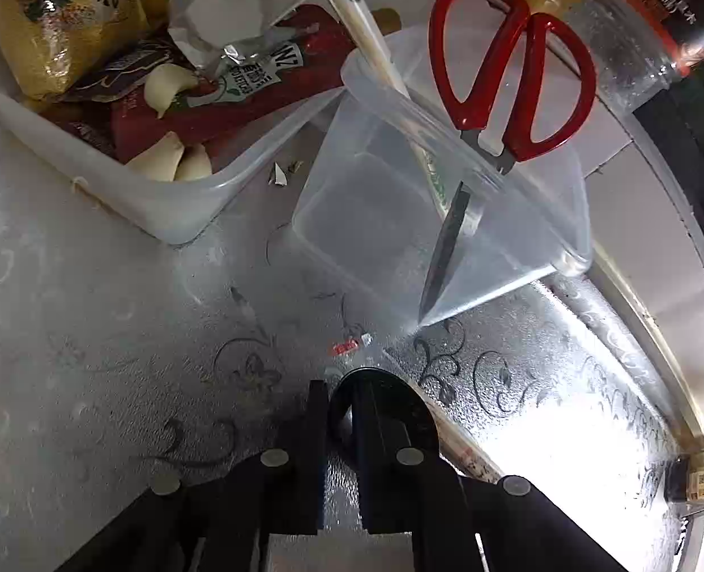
### Find the distance between point <361, 169> and the camera. [cm]
Point <361, 169> sits about 11 cm away.

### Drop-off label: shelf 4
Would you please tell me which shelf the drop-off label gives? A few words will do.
Shelf 4

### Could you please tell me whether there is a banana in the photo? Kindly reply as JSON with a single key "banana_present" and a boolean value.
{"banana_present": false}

### How do the spot seen at <422, 414> and point <381, 324> compare, which is closer to the camera?
Looks like the spot seen at <422, 414>.

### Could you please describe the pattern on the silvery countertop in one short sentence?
It has a dark pattern of curling vines and flowers.

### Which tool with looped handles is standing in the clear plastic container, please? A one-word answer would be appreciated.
Scissors

